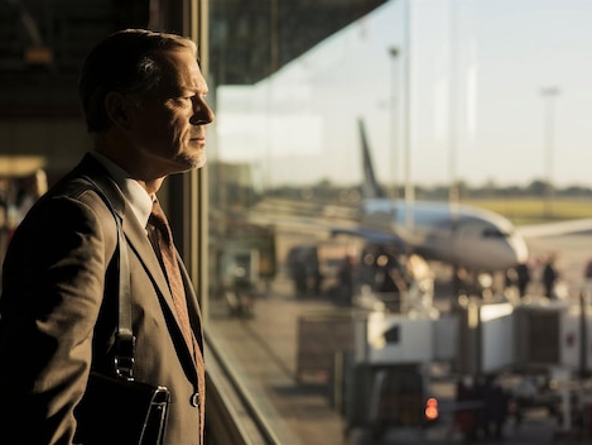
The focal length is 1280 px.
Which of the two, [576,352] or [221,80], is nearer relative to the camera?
[221,80]

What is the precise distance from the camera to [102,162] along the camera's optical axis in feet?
5.35

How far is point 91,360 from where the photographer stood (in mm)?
1449

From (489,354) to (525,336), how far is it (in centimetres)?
76

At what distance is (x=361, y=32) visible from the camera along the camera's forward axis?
20547 mm

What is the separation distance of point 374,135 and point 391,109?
4836 millimetres

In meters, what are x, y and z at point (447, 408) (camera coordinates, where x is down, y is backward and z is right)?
(3.62, -24.87, 2.95)

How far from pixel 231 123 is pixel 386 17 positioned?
11804 mm

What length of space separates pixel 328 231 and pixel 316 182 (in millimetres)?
4061

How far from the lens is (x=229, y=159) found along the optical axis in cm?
1055

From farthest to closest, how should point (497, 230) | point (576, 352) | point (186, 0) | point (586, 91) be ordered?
point (586, 91)
point (497, 230)
point (576, 352)
point (186, 0)

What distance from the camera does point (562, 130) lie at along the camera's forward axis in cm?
4372

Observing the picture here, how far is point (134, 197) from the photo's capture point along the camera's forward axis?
5.34 ft

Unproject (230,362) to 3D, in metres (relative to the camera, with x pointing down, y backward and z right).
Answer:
(0.73, -6.64, -0.34)

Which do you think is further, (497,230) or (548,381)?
(497,230)

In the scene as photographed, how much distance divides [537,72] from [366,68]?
68.8ft

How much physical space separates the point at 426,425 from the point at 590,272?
11.6m

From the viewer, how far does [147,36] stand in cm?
161

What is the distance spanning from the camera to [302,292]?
64.1 feet

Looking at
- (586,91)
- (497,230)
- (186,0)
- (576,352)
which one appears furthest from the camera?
(586,91)

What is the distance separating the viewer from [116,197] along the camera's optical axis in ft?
5.17

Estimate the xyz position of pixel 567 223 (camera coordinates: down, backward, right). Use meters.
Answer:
(0.02, -43.63, 9.25)

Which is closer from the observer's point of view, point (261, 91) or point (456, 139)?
point (261, 91)
